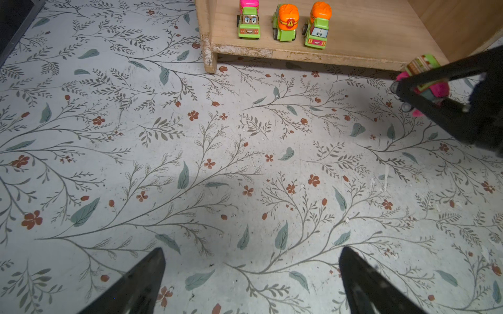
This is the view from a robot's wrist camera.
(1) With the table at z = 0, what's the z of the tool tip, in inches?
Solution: 4.7 in.
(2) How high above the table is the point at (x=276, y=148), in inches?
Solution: 0.0 in.
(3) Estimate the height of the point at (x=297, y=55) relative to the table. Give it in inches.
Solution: 2.4 in.
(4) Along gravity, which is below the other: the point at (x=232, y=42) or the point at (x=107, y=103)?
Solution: The point at (x=107, y=103).
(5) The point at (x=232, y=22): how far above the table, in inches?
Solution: 2.6 in.
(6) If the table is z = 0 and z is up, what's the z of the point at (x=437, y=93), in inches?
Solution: 4.6 in.
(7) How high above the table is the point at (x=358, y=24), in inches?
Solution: 2.6 in.
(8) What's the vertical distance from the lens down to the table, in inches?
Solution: 8.9 in.
